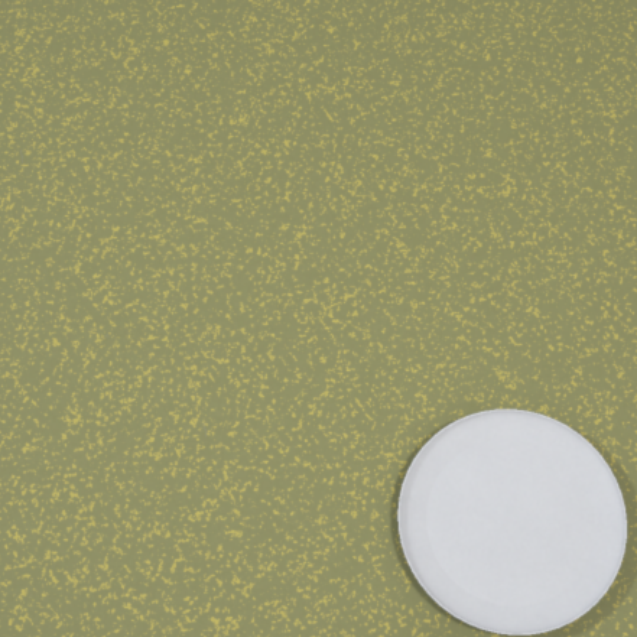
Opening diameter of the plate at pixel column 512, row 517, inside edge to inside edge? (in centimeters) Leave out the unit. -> 13
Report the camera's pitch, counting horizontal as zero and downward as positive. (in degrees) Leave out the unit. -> 67
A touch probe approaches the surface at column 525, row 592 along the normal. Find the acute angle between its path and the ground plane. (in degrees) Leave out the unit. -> 90
